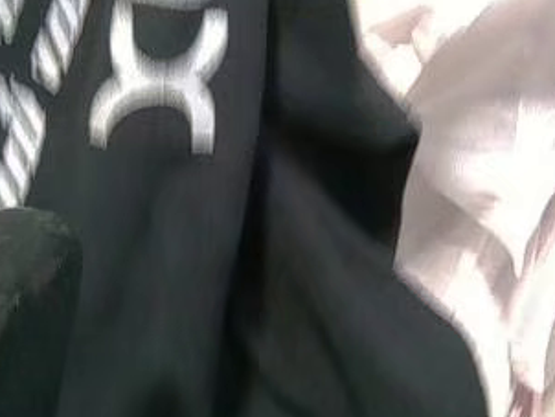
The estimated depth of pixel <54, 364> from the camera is 0.084 m.
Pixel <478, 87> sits 0.424 m from the camera.
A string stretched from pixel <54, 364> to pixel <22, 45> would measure 0.116 m.
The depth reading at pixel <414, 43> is 0.486 m.
